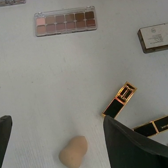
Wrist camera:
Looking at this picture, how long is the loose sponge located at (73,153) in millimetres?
54

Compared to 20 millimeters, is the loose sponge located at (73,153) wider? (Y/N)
Y

